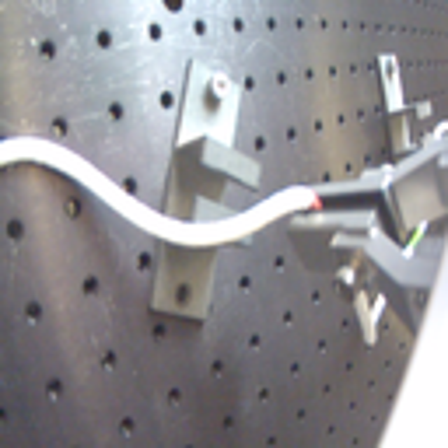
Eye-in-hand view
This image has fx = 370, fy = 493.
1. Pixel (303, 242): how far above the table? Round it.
Pixel (303, 242) is 0.06 meters above the table.
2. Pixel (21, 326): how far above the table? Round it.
Pixel (21, 326) is 0.00 meters above the table.
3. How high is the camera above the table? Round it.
The lens's height over the table is 0.14 meters.
